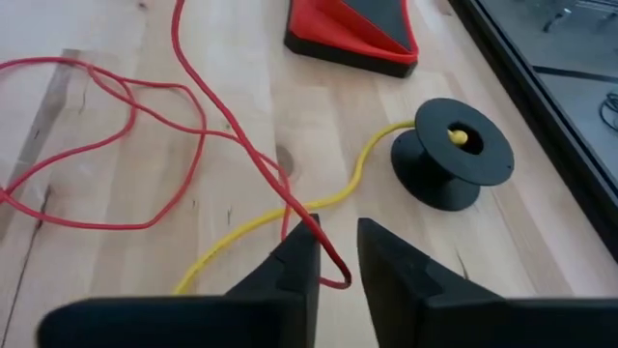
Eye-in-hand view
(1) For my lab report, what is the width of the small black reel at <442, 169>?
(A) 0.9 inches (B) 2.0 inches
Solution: (B) 2.0 inches
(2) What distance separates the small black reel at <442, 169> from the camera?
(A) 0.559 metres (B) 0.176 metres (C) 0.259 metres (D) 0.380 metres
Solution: (B) 0.176 metres
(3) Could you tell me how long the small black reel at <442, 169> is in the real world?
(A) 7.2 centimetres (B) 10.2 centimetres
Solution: (A) 7.2 centimetres
